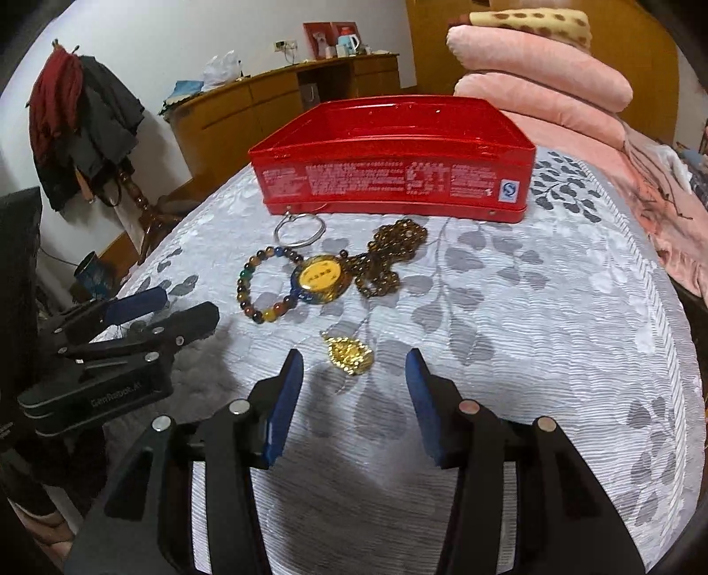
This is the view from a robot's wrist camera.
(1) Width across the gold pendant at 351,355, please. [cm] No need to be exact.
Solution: 2 cm
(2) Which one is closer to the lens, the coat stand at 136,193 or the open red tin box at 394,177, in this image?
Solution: the open red tin box
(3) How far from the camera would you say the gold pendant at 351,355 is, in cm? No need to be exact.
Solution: 14 cm
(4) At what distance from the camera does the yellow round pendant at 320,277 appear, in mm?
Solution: 172 mm
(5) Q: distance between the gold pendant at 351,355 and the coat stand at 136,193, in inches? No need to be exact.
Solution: 63 in
